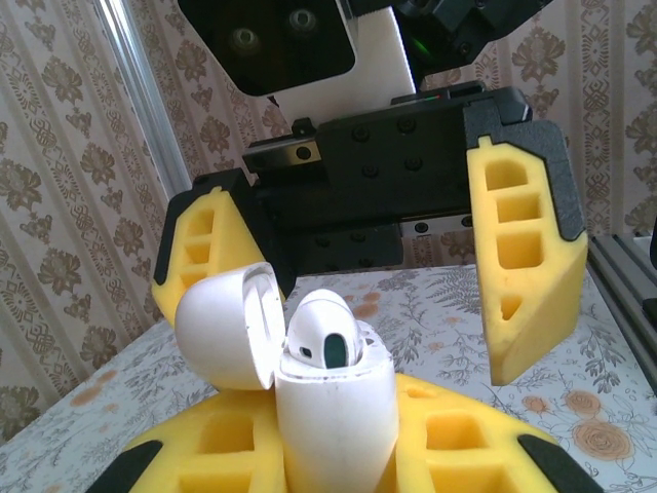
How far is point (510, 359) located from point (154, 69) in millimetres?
851

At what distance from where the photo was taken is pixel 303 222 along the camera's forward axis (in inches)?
6.75

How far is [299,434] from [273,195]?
116 mm

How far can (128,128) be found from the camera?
74.9cm

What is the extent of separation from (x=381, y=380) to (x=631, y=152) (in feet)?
2.256

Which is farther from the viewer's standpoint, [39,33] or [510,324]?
[39,33]

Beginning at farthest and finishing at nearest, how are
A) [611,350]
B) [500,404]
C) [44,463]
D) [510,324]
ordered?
1. [44,463]
2. [611,350]
3. [500,404]
4. [510,324]

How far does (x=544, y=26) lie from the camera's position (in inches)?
21.53

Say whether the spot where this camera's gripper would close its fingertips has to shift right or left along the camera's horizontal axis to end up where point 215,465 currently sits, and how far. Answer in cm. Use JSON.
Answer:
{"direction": "left", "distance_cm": 1.9}

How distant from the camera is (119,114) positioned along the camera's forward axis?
28.82 inches

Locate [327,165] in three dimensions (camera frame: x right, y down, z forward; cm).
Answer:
(-0.1, -3.0, 14.9)

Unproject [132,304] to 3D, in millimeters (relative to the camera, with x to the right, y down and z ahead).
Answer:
(-357, 103, 714)

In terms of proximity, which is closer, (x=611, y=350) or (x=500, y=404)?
(x=500, y=404)

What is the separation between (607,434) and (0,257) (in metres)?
0.709

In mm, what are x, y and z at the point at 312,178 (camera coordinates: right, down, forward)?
(-8, -28, 164)

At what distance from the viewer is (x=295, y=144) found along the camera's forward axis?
0.152 m

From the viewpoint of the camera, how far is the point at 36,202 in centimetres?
57.9

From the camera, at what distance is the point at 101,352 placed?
646 millimetres

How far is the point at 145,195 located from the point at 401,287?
0.517 metres

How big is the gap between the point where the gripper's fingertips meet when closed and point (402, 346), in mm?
415

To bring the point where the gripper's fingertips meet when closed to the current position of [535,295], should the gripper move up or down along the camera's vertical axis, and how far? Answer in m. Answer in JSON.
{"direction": "up", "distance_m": 0.023}

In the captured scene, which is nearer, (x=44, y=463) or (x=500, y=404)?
(x=500, y=404)

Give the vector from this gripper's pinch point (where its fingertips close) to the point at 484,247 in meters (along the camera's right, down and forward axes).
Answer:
(0.036, -0.034, 0.007)

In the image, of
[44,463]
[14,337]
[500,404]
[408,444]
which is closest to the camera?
[408,444]

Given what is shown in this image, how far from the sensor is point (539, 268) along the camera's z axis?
9.4 cm

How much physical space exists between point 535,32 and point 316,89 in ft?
1.842

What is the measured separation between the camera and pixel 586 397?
0.355 metres
